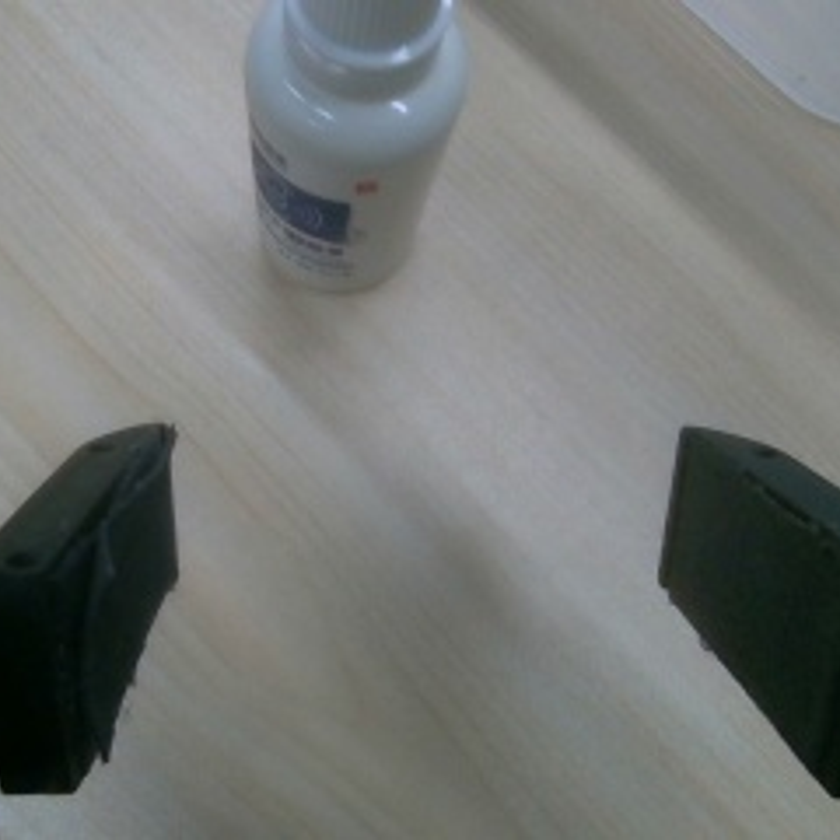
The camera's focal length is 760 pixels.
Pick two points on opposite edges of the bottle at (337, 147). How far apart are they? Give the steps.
True span ≈ 2.7 cm
Endpoints: (253, 147), (442, 147)
Apparent span = 442 - 253 = 189 px
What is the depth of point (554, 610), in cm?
13.9
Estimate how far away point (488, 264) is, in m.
0.151
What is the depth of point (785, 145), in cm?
16.3
